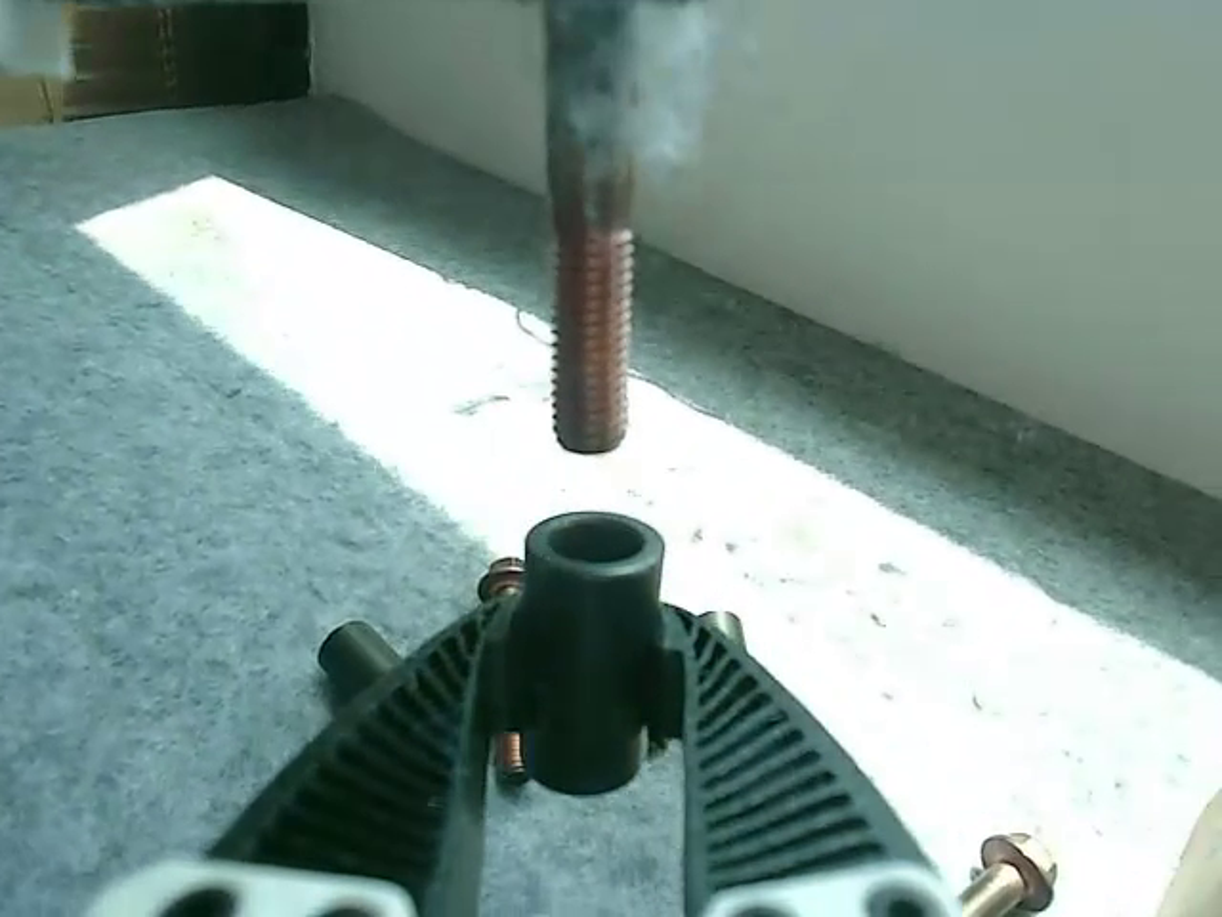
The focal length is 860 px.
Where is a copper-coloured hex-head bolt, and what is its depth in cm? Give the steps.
Position in the image: (1016, 879)
Endpoints: (978, 874), (1056, 874)
Size in the image = 1056 - 978 = 78 px
Real size ≈ 2.0 cm
Distance from the camera = focal length · real size / size in the image = 860 · 2.0 / 78 = 22.1 cm
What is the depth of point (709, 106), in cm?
50.3
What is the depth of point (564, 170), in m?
0.093
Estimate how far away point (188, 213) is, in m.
0.495
